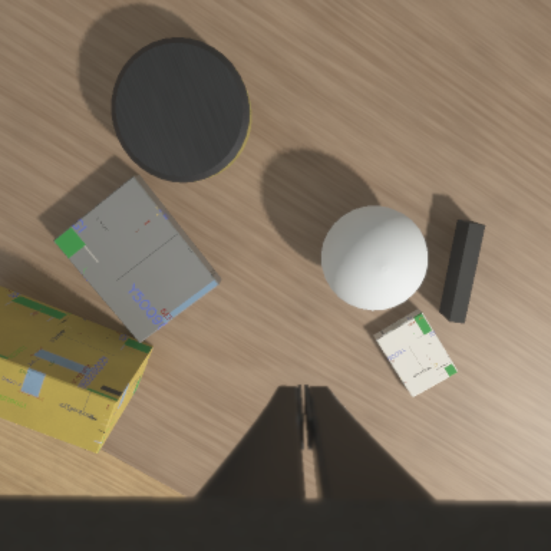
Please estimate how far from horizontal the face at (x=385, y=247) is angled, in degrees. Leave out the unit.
22
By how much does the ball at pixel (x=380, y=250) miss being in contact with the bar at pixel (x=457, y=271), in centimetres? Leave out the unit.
2.8
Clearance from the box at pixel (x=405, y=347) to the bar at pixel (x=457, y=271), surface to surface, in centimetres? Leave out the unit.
1.1
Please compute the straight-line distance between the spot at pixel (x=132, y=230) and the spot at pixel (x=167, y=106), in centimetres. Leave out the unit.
8.4
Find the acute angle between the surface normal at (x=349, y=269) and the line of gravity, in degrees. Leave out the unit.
36
